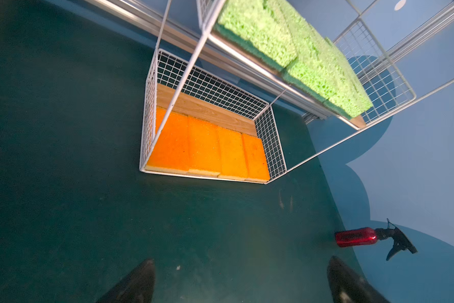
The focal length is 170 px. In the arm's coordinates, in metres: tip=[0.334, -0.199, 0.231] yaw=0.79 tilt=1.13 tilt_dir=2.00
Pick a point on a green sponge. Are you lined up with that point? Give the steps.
Green sponge: at (250, 22)
Going straight down, the gripper lands at: (149, 272)
Error right in the image: about -0.027 m (measured in the arm's xy plane; from this camera angle, the point appears right of the landing spot)
Error up in the image: about 0.125 m
Image right, in the arm's axes = (cos(yaw), sin(yaw)) = (cos(0.79), sin(0.79)) = (0.704, 0.710)
Image up, in the arm's axes = (-sin(yaw), cos(yaw)) = (-0.710, 0.704)
Move = error right * image right + error up * image up = -0.027 * (0.704, 0.710) + 0.125 * (-0.710, 0.704) = (-0.108, 0.069) m
Goal = tip + move = (0.334, -0.199) + (-0.108, 0.069) = (0.226, -0.130) m
Length of the move = sqrt((-0.108)^2 + 0.069^2) = 0.128 m
Lined up (within 0.02 m)? 0.128 >= 0.02, so no
